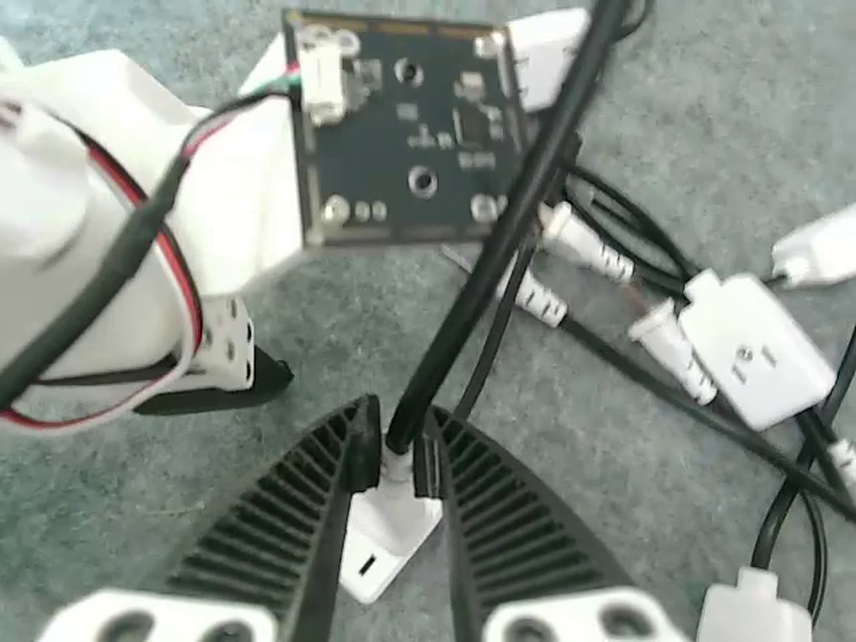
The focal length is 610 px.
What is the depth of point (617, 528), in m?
0.212
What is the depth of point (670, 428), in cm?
22.2
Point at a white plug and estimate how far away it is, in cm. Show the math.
Position in the image: (756, 353)
Endpoints: (697, 277), (800, 410)
Apparent span = sqrt((800 - 697)**2 + (410 - 277)**2) = 168 px
Real span ~ 5.5 cm
Distance from the camera = focal length * real span / apparent span = 610 * 5.5 / 168 = 20.0 cm
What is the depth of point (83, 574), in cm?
19.0
